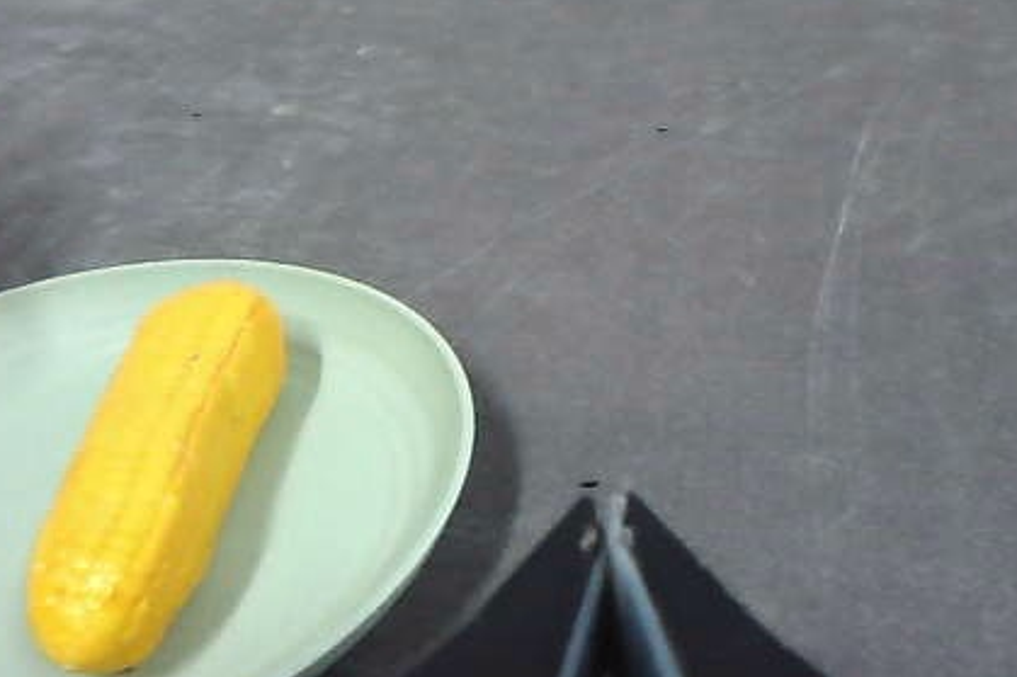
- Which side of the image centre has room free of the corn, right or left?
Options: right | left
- right
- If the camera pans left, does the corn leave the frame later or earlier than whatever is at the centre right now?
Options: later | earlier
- later
